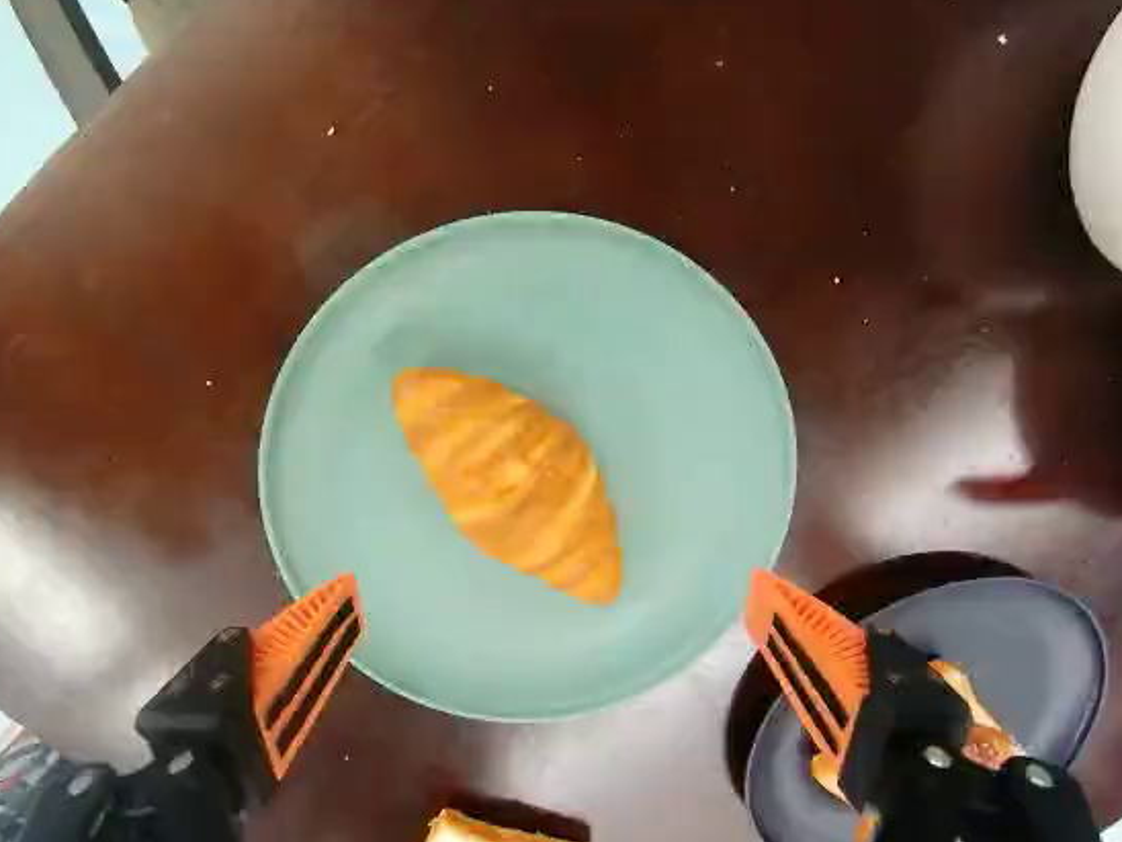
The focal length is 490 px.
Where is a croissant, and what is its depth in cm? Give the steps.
Location: (510, 482)
Edges: (394, 398), (621, 553)
Apparent size = √((621 − 394)² + (553 − 398)²) = 275 px
True size ≈ 12.6 cm
Depth = focal length × true size / apparent size = 490 × 12.6 / 275 = 22.5 cm
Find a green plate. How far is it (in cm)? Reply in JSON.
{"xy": [676, 384], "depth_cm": 23.6}
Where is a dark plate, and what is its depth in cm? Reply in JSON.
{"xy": [1086, 660], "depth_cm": 31.5}
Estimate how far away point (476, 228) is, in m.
0.199
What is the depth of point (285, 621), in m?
0.144
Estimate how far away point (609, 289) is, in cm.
21.6
